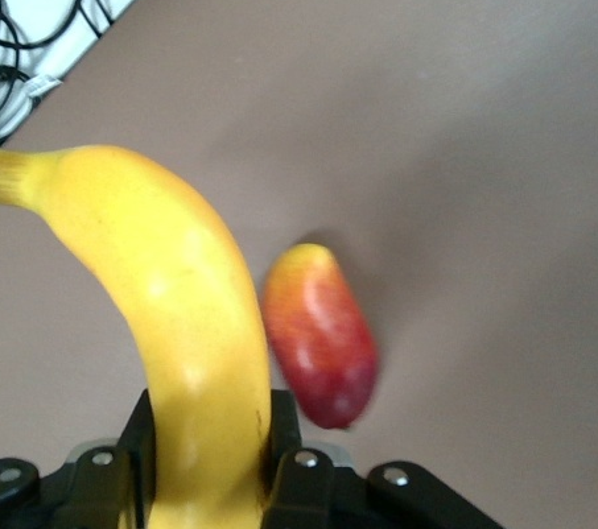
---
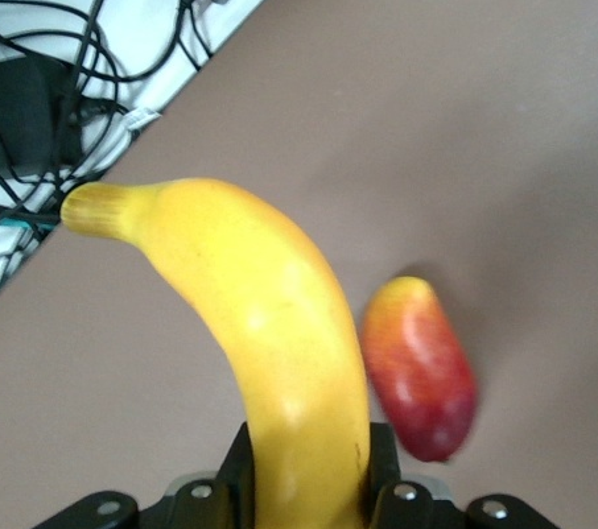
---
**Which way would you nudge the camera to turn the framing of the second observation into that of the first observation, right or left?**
right

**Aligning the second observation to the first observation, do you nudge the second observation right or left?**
left

